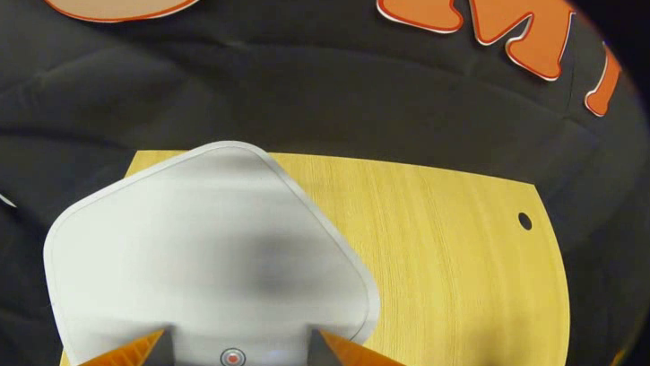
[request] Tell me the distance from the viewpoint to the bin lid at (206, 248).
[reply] 17.8 centimetres
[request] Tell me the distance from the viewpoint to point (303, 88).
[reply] 45.7 centimetres
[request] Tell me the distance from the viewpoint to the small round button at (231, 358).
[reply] 13.2 centimetres
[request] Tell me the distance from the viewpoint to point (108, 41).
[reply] 30.3 centimetres
